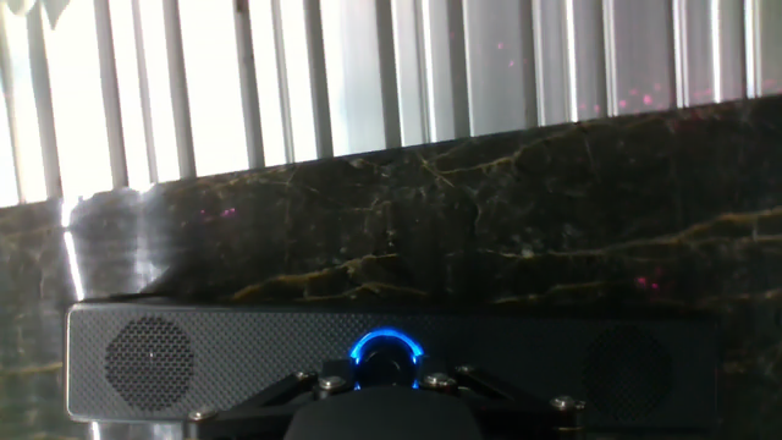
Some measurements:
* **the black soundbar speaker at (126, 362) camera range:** 25.2 cm
